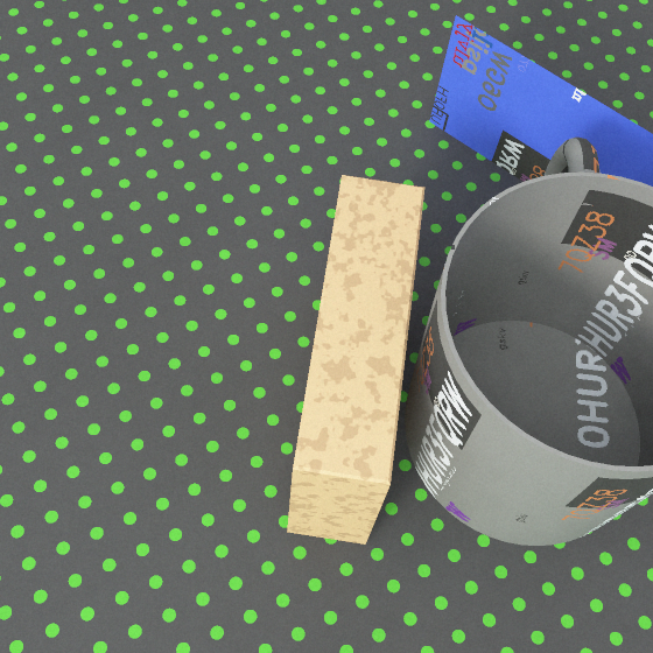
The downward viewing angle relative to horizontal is 63°.
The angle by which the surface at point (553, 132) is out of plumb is 0°.
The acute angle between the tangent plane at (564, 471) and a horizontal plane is 89°.
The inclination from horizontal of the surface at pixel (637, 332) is 88°.
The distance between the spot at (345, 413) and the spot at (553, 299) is 4.7 in.
